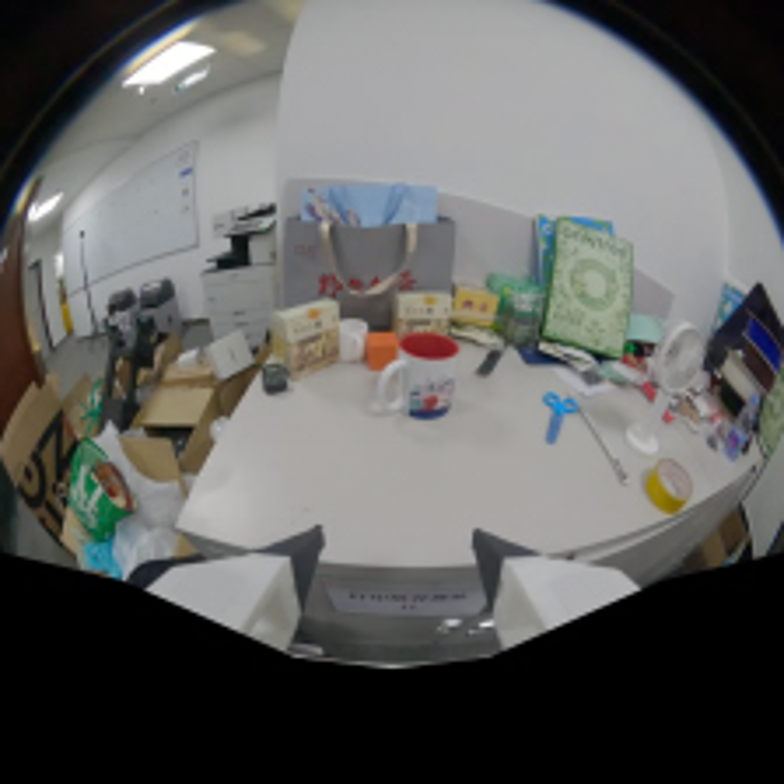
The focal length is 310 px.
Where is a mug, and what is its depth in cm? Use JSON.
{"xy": [425, 365], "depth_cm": 37.0}
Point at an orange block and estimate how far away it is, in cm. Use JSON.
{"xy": [379, 348], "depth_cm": 50.1}
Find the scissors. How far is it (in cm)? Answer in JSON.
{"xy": [558, 407], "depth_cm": 43.5}
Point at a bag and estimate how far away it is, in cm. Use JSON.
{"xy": [362, 267], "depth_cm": 51.4}
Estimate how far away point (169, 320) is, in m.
2.391
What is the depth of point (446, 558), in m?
0.251
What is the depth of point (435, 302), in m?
0.518
